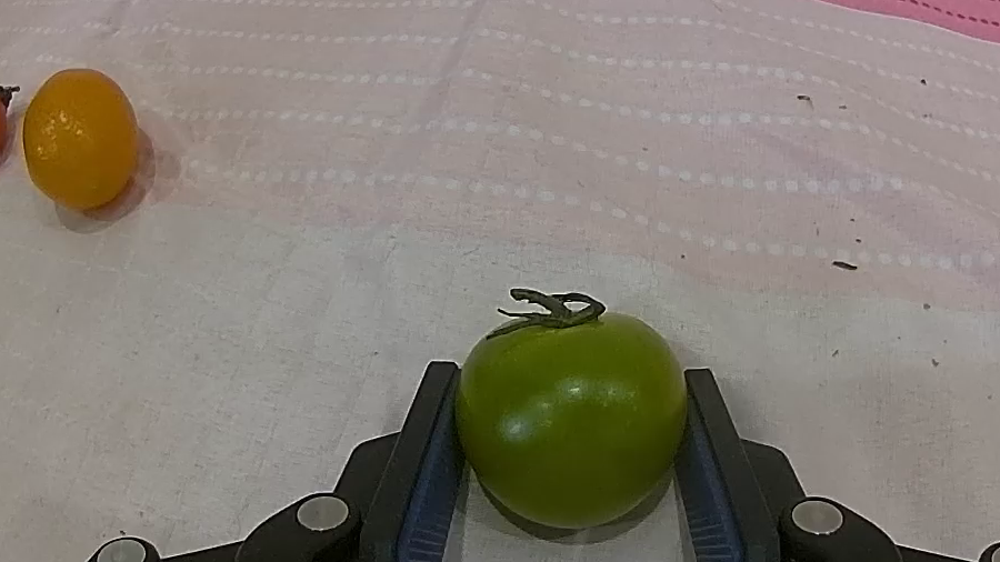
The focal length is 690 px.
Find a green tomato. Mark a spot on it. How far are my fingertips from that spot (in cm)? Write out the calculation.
Where the fingertips would meet: pixel (570, 397), depth ≈ 12.9 cm
Green tomato: pixel (572, 418), depth ≈ 9.7 cm
Ahead = object depth - fingertip depth = 9.7 - 12.9 = -3.2 cm
Right of the fingertips ≈ 0.0 cm
Down from the fingertips ≈ -0.6 cm
Straight-line distance = √(ahead² + right² + down²) = √((-3.2)² + 0.0² + (-0.6)²) = 3.3 cm
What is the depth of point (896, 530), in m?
0.109
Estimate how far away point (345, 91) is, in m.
0.184
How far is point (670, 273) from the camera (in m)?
0.147
